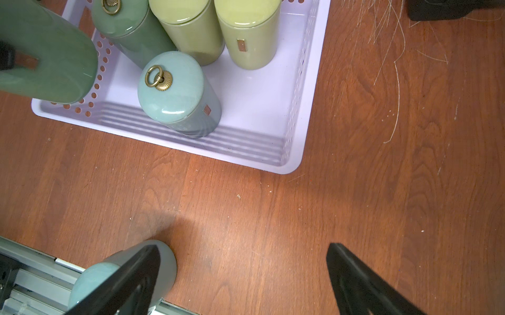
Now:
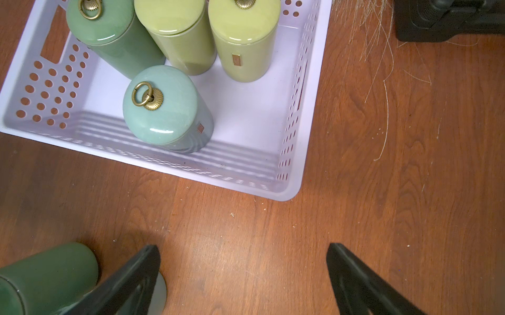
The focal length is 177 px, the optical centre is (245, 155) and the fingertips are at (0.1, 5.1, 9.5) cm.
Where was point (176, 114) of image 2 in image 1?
[184, 94]
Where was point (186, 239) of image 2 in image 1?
[195, 219]
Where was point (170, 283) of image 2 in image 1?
[180, 260]
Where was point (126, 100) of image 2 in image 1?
[140, 83]
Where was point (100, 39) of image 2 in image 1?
[120, 32]
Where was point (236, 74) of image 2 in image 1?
[242, 62]
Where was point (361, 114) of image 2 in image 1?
[370, 97]
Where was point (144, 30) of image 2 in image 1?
[157, 23]
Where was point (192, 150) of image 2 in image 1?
[201, 134]
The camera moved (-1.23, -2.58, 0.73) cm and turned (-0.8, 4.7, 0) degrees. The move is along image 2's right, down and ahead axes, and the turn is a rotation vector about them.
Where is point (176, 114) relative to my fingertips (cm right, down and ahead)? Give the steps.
Match in image 1: (184, 94)
Lens distortion: small
Corrected for the turn = (184, 94) rotated by (0.8, -4.7, 0) degrees = (167, 89)
Shift in y = 89 − 114 = -25 px
Pixels from centre = 89 − 155 = -66 px
Depth = (focal length × move down − pixels from centre × move ahead) / shift = (177 × (-2.58) − (-66) × 0.73) / (-25) = (-456.66 − (-48.18)) / (-25) = -408.48 / (-25) = 16.3 cm
Right of the camera ≈ -6.4 cm
Down from the camera ≈ -3.5 cm
From the fingertips = (right, down, depth) − fingertips = (-6.4, -3.5, 16.3) − (0.1, 5.1, 9.5) = (-6.5, -8.6, 6.8) cm
Between the fingers? no
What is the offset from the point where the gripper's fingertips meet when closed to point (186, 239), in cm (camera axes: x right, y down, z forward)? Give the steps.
Match in image 1: (195, 219)
Lens distortion: small
Corrected for the turn = (195, 219) rotated by (0.8, -4.7, 0) degrees = (179, 218)
Shift in y = 218 − 239 = -21 px
Pixels from centre = 218 − 155 = 63 px
Depth = (focal length × move down − pixels from centre × move ahead) / shift = (177 × (-2.58) − 63 × 0.73) / (-21) = (-456.66 − 45.99) / (-21) = -502.65 / (-21) = 23.9 cm
Right of the camera ≈ -8.0 cm
Down from the camera ≈ 10.7 cm
From the fingertips = (right, down, depth) − fingertips = (-8.0, 10.7, 23.9) − (0.1, 5.1, 9.5) = (-8.1, 5.6, 14.4) cm
Between the fingers? no
